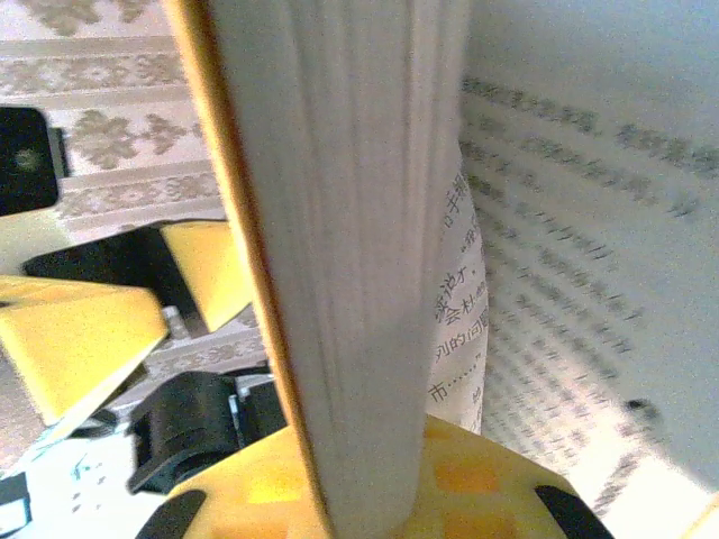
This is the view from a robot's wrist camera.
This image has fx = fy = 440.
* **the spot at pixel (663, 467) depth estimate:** 89mm.
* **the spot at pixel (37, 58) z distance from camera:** 443mm.
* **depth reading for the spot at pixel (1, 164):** 169mm.
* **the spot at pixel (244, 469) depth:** 68mm.
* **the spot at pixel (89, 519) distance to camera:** 324mm.
